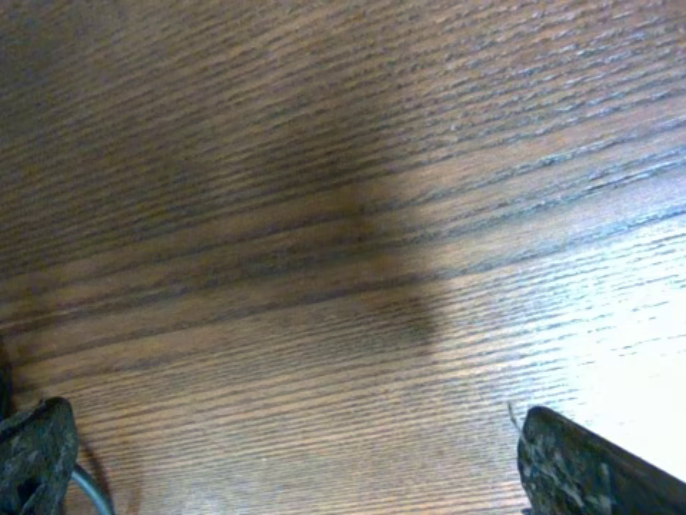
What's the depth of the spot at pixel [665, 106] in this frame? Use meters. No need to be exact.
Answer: Approximately 0.11 meters
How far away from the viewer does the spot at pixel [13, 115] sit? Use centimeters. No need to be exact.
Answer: Approximately 12 centimeters
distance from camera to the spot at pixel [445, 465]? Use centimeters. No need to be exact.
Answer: Approximately 14 centimeters
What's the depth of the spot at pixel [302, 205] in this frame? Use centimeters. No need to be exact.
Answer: Approximately 12 centimeters
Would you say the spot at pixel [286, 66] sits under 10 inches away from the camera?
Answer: Yes
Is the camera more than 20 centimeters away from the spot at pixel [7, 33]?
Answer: No
